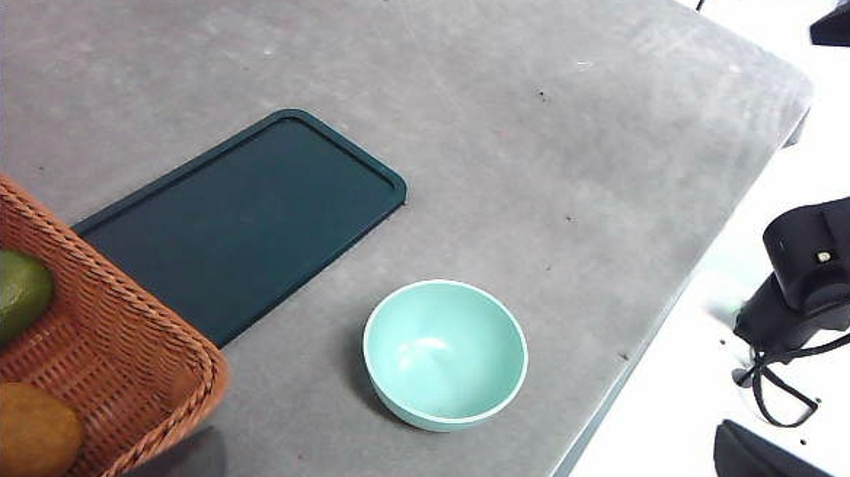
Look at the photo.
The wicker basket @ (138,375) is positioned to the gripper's left.
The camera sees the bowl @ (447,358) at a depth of fifty-three centimetres.
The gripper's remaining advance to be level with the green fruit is thirty-one centimetres.
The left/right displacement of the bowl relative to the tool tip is two centimetres to the left.
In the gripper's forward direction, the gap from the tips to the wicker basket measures thirty centimetres.
